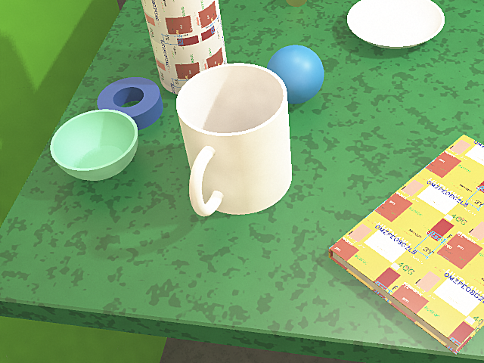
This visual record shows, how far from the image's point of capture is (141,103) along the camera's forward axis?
2.141ft

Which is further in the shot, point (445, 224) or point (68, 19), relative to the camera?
point (68, 19)

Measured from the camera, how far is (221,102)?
1.915 feet

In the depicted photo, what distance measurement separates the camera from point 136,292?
52.2cm

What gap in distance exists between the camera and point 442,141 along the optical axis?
1.975 ft

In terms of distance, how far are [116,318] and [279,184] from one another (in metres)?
0.18

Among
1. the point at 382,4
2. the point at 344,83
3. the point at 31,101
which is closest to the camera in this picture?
the point at 344,83

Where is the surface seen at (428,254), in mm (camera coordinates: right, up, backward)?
(145, -57, -503)

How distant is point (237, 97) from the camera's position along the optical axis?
1.910 feet

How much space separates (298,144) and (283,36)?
0.18 metres

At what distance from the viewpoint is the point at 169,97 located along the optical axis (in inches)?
26.97

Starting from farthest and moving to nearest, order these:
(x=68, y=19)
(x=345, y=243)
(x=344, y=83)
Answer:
1. (x=68, y=19)
2. (x=344, y=83)
3. (x=345, y=243)

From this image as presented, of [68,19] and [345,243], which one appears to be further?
[68,19]

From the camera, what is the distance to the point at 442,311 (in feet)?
1.54

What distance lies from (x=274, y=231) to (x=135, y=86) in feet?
0.76

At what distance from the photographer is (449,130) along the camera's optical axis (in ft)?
2.00

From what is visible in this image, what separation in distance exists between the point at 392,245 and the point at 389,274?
0.091 feet

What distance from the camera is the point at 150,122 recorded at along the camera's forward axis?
657mm

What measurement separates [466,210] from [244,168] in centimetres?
18.5

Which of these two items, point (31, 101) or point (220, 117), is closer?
point (220, 117)

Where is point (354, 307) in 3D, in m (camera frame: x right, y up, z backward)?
(0.086, -0.096, -0.493)

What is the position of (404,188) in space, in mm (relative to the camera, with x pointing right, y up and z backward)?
(138, -6, -551)

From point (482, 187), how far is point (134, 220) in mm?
300
